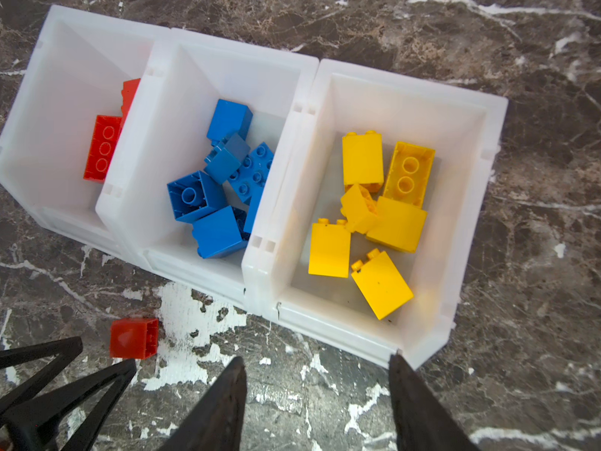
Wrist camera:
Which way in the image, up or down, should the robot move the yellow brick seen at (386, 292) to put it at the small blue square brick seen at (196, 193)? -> up
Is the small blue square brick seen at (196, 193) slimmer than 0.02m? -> no
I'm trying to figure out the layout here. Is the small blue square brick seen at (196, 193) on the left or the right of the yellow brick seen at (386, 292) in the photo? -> left
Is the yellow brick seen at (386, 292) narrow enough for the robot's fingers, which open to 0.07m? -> yes
